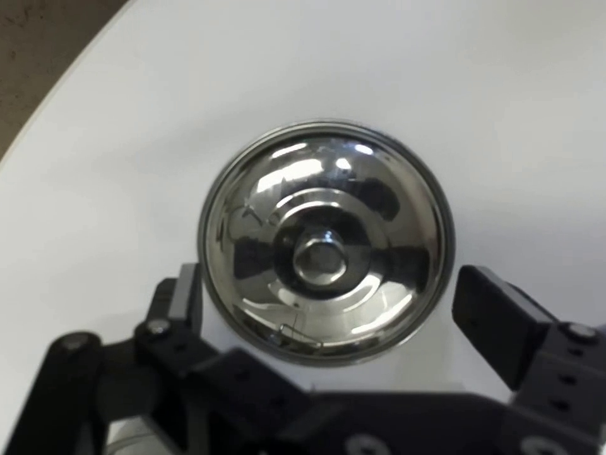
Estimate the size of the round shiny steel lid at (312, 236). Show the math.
True span ≈ 9.7 cm
Endpoints: (213, 186), (437, 299)
Span in pixels = √((437 - 213)² + (299 - 186)²) = 251 px
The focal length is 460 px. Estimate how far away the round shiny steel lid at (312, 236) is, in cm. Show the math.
Distance = focal length × true span / span in pixels = 460 × 9.7 / 251 = 17.8 cm
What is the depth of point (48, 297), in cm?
20.6
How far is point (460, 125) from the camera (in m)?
0.17
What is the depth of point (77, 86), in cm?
18.7
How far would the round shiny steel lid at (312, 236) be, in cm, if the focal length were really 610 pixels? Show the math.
Distance = focal length × true span / span in pixels = 610 × 9.7 / 251 = 23.6 cm
